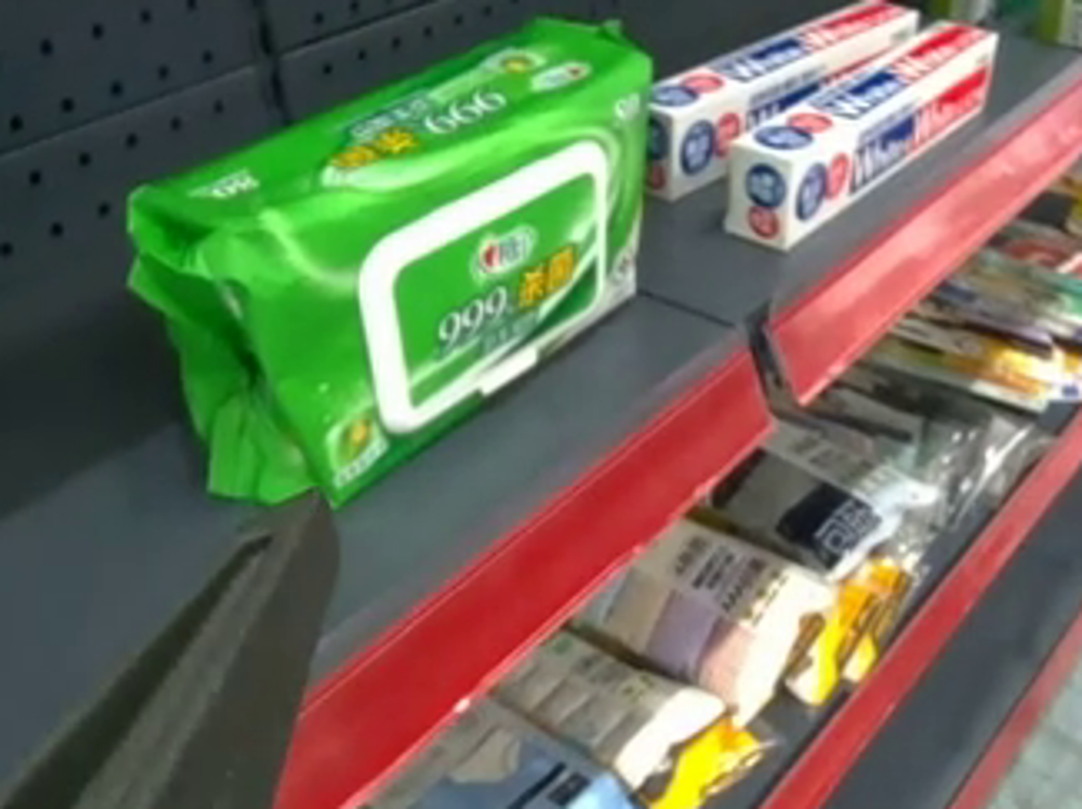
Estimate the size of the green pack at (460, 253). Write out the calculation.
Real size ≈ 18.4 cm
Edge pixels: (182, 370), (643, 178)
Size in pixels = √((643 - 182)² + (370 - 178)²) = 499 px
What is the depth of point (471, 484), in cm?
38.3
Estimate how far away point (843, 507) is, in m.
0.850
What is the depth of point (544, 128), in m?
0.375
